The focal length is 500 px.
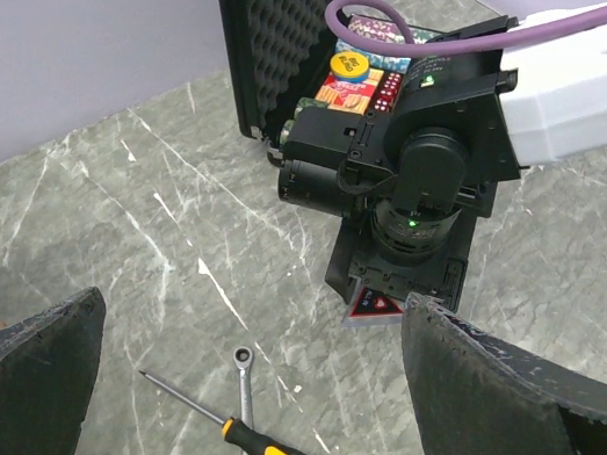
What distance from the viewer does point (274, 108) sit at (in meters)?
0.607

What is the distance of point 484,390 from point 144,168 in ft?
1.894

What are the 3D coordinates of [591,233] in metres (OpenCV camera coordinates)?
(0.312, 0.007, 0.561)

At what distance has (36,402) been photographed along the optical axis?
0.328 ft

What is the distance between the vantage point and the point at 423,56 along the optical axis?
28.5 cm

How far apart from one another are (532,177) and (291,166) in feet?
1.276

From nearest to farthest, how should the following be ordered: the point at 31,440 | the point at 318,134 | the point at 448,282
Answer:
1. the point at 31,440
2. the point at 318,134
3. the point at 448,282

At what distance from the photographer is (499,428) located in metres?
0.086

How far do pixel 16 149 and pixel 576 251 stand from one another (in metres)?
0.677

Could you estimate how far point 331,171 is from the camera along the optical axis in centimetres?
32.9

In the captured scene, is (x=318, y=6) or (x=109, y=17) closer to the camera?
(x=109, y=17)

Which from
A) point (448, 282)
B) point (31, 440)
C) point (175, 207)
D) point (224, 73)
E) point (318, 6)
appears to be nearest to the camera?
point (31, 440)

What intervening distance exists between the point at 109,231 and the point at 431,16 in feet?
1.927

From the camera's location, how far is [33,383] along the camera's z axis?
9.8 cm

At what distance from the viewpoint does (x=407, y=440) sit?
43.0cm

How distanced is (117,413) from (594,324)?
0.459m

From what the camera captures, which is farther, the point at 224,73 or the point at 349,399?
the point at 224,73

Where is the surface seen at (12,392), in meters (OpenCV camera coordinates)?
(-0.055, 0.031, 0.090)

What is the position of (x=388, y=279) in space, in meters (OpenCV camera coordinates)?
(0.068, 0.042, 0.409)

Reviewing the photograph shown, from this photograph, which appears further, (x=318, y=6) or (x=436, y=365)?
(x=318, y=6)

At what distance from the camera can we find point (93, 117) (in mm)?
661

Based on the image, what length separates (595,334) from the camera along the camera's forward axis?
490 mm

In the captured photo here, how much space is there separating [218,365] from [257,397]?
0.158 feet
